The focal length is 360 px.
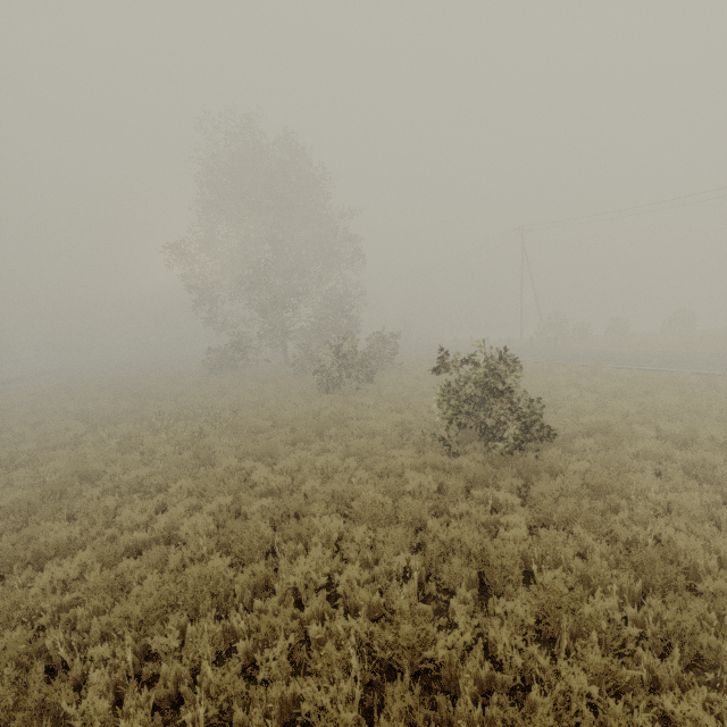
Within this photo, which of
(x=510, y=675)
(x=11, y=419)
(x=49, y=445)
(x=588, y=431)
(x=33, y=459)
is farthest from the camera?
(x=11, y=419)

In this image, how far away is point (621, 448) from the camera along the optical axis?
29.3 ft

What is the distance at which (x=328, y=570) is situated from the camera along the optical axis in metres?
5.36

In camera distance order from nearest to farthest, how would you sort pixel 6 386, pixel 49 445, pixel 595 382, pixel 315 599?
pixel 315 599 → pixel 49 445 → pixel 595 382 → pixel 6 386

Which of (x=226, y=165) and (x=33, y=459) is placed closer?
(x=33, y=459)

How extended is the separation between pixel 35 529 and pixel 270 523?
4.38 metres

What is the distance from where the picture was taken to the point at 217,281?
95.8 ft

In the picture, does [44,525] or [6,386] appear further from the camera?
[6,386]

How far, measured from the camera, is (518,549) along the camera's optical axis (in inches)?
219

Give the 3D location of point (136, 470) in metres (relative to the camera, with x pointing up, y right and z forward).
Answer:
(-2.76, -5.82, 9.34)

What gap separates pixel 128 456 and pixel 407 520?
9.05 m

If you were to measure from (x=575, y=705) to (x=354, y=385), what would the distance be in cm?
1616

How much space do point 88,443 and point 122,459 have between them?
3767 mm

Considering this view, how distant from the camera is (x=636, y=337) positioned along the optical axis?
30.6 metres

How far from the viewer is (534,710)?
11.2 ft

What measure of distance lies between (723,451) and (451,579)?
7263mm

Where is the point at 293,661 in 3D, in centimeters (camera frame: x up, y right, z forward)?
(-358, -84, 437)

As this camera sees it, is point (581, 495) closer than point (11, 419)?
Yes

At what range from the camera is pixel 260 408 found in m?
15.7

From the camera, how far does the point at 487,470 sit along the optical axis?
7953 millimetres

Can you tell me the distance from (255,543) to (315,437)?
19.2 ft

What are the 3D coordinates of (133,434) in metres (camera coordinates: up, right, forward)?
(-2.60, -8.42, 13.31)
